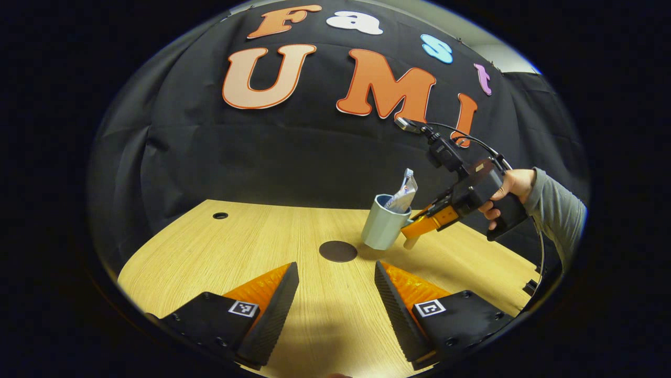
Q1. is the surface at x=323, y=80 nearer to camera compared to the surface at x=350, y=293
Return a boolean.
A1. false

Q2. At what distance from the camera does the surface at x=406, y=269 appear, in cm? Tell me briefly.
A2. Depth: 35.6 centimetres.

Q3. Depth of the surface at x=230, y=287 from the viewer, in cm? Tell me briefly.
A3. Approximately 22.5 centimetres.

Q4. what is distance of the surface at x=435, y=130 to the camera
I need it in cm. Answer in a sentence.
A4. I'd say 58.4 centimetres.

